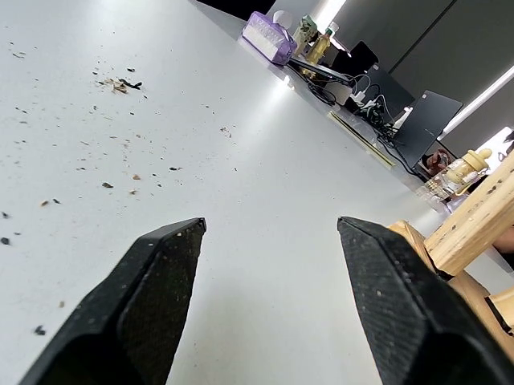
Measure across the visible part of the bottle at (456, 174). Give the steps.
True size ~ 8.5 cm
Opposite edges: (449, 165), (466, 188)
Apparent size = sqrt((466 - 449)**2 + (188 - 165)**2) = 29 px
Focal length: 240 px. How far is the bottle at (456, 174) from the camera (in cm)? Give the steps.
Distance = focal length * true size / apparent size = 240 * 8.5 / 29 = 70.3 cm
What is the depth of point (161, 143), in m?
0.143
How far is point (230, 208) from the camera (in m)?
0.140
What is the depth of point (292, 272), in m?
0.135
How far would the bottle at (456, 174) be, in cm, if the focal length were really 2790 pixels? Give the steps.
Distance = focal length * true size / apparent size = 2790 * 8.5 / 29 = 817.8 cm
